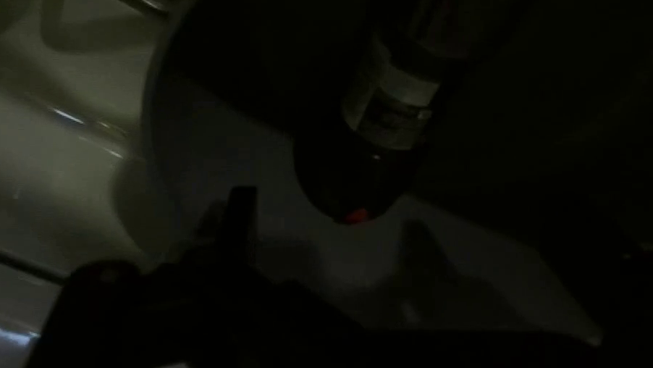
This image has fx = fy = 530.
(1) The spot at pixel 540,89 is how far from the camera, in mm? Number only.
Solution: 200
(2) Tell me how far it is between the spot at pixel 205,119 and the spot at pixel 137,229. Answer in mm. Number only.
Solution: 125
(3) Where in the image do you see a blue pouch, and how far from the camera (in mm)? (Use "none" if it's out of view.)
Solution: none
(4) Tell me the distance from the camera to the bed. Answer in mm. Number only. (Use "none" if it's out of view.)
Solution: none
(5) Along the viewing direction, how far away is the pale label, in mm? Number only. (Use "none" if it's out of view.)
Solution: 183
